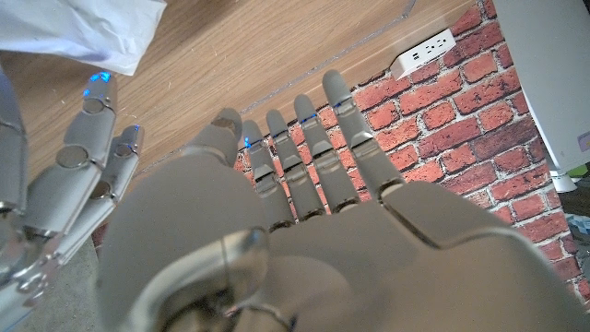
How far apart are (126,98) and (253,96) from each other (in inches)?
7.71

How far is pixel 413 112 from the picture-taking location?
0.626 metres

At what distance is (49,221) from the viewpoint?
3.69 inches

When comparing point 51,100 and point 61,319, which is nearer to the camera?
point 51,100

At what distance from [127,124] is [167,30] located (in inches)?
6.50

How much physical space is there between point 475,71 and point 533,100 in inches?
7.40

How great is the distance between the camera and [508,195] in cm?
60.3

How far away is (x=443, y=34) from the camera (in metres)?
0.533

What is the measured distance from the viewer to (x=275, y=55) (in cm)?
29.7

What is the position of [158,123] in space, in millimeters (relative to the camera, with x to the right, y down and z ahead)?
(-205, -69, 318)

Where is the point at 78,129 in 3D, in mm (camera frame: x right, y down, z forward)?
(-109, -20, 106)

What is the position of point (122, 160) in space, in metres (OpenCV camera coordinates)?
(-0.110, -0.006, 0.134)

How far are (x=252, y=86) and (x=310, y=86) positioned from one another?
0.558 feet

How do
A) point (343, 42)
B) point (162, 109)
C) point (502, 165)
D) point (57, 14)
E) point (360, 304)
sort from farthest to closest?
point (502, 165) > point (343, 42) > point (162, 109) > point (57, 14) > point (360, 304)

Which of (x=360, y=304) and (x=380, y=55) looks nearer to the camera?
(x=360, y=304)

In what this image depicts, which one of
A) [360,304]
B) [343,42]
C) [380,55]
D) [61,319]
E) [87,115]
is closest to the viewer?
[360,304]

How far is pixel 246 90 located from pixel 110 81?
24.2 centimetres

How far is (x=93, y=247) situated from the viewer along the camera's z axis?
81.9cm

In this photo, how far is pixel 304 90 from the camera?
0.480 meters

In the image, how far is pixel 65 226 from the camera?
9.8 cm

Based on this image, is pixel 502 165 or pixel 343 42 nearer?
pixel 343 42

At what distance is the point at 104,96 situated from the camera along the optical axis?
0.118 m

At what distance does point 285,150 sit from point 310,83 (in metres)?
0.362
